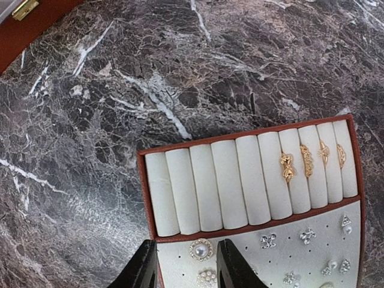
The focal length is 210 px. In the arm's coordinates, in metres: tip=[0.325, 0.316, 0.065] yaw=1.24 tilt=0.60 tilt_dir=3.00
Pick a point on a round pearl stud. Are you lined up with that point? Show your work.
Round pearl stud: pixel (202, 250)
Where the gripper would land if lowered straight down: (193, 232)
Gap right in the image ≈ 0.006 m
Gap up in the image ≈ -0.012 m
Image right, in the arm's axes = (cos(yaw), sin(yaw)) = (cos(1.24), sin(1.24)) = (0.325, 0.946)
Image up, in the arm's axes = (-sin(yaw), cos(yaw)) = (-0.946, 0.325)
Move = gap right × image right + gap up × image up = 0.006 × (0.325, 0.946) + (-0.012) × (-0.946, 0.325) = (0.013, 0.002) m
New position = tip + move = (0.325, 0.316) + (0.013, 0.002) = (0.338, 0.318) m
Distance to move = √(0.013² + 0.002²) = 0.013 m
Lined up (within 0.02 m)? 0.013 < 0.02, so yes
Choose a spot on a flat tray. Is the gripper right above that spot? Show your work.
Flat tray: pixel (148, 198)
Where the gripper would land if lowered straight down: (193, 232)
Gap right in the image ≈ -0.031 m
Gap up in the image ≈ 0.021 m
Image right, in the arm's axes = (cos(yaw), sin(yaw)) = (cos(1.24), sin(1.24)) = (0.325, 0.946)
Image up, in the arm's axes = (-sin(yaw), cos(yaw)) = (-0.946, 0.325)
Move = gap right × image right + gap up × image up = -0.031 × (0.325, 0.946) + 0.021 × (-0.946, 0.325) = (-0.030, -0.023) m
New position = tip + move = (0.325, 0.316) + (-0.030, -0.023) = (0.295, 0.293) m
Distance to move = √((-0.030)² + (-0.023)²) = 0.038 m
Lined up (within 0.02 m)? 0.038 ≥ 0.02, so no
